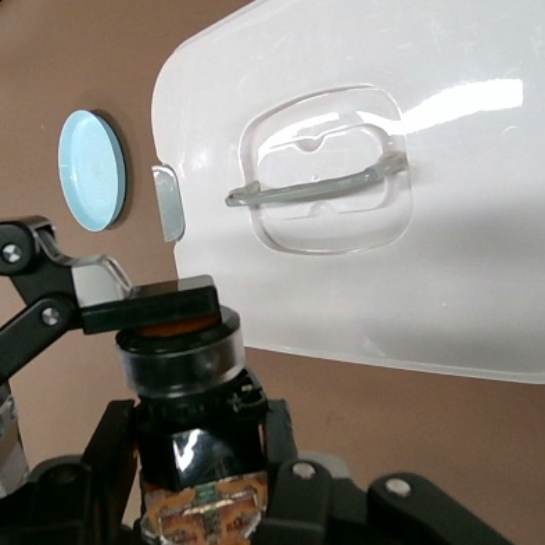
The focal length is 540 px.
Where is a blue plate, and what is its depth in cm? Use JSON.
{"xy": [92, 157], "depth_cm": 81.2}
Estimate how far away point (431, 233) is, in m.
0.283
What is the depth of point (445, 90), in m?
0.264
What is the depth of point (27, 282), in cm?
14.5
